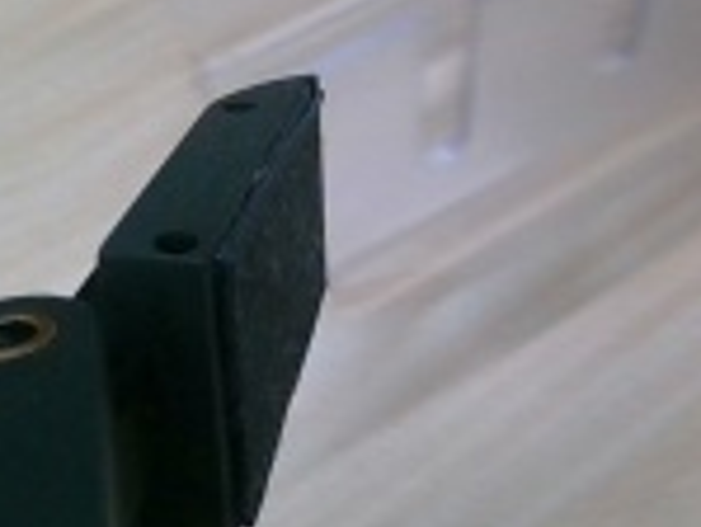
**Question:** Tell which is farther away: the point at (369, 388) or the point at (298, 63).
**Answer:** Farther: the point at (298, 63)

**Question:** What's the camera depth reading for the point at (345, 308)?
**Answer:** The point at (345, 308) sits about 207mm away.

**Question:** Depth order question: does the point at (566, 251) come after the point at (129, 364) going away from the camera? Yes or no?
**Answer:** Yes.

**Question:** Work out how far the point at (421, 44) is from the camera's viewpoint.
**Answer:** It's roughly 156mm from the lens.

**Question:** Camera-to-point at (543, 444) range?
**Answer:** That's 190mm.

